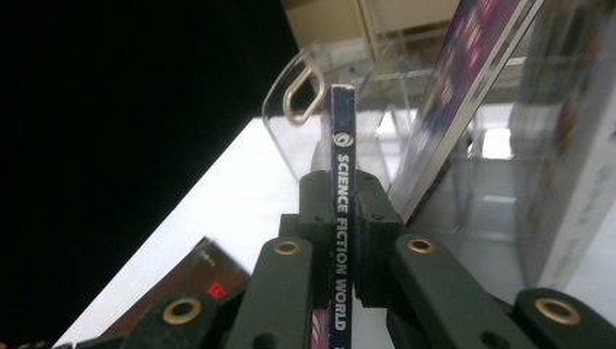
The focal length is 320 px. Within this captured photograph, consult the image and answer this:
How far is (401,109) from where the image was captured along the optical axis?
371 mm

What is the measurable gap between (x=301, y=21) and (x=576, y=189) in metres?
1.786

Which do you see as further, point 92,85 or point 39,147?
point 92,85

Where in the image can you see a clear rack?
[305,80]

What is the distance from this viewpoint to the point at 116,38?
113.2 centimetres

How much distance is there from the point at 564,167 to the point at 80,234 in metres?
1.308

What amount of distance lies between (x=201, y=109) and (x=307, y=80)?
122.7cm

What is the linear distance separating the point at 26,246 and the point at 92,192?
23.5cm

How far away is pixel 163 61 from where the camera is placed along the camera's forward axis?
4.214ft

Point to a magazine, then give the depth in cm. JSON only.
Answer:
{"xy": [342, 181], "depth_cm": 9.0}

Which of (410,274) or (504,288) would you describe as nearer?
(410,274)

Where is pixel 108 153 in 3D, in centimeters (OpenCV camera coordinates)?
(-72.3, -7.9, 113.9)

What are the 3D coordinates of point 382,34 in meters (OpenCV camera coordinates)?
(0.380, -0.714, 1.598)

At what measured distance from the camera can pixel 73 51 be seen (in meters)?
1.026

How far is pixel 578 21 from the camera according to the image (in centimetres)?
15.6

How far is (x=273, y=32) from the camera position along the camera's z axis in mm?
1370

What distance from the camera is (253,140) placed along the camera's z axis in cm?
55.4

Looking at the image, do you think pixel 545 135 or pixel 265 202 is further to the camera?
pixel 265 202

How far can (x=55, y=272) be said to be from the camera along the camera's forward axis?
40.12 inches
